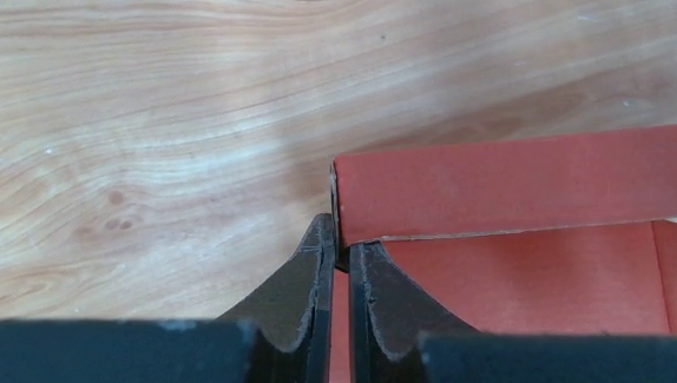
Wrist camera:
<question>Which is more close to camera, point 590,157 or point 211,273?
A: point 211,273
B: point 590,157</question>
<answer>B</answer>
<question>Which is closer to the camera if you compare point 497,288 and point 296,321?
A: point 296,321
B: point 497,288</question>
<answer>A</answer>
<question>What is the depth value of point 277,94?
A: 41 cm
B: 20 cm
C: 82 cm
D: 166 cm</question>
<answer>B</answer>
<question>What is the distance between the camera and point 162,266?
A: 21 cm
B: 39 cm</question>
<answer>A</answer>
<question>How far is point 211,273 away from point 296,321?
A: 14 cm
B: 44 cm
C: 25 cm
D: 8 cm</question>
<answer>A</answer>
